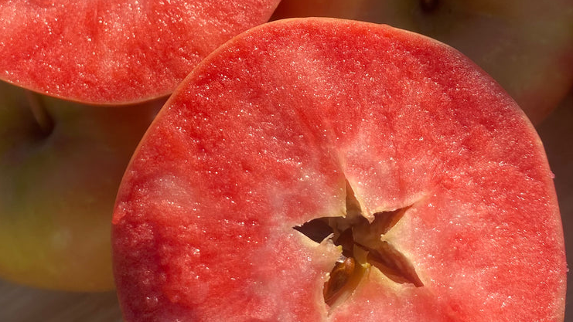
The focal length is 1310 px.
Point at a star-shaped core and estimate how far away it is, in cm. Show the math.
Pixel: (359, 247)
Edges: (312, 218), (420, 286)
Size in pixels = √((420 - 312)² + (286 - 218)²) = 128 px
Actual size ≈ 1.9 cm
Distance = focal length · actual size / size in pixels = 1310 · 1.9 / 128 = 19.4 cm
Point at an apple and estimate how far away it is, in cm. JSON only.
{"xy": [342, 253], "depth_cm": 19.8}
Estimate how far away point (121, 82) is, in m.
0.208
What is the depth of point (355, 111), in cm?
19.6
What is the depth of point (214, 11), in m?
0.213
